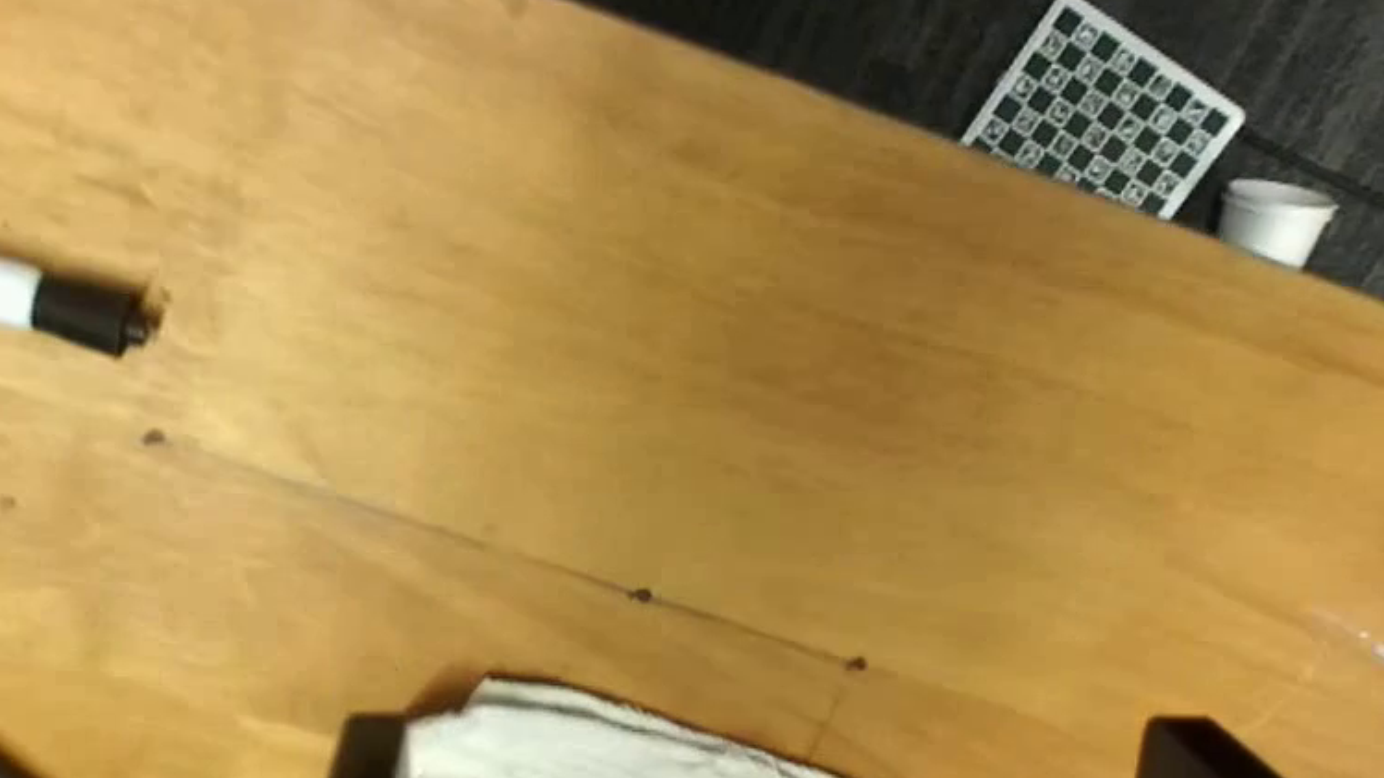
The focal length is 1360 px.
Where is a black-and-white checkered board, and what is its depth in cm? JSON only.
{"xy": [1105, 106], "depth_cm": 125.4}
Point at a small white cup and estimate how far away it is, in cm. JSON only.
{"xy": [1275, 222], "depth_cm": 125.4}
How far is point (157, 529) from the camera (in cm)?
38.7
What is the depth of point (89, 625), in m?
0.399
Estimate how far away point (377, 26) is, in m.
0.342
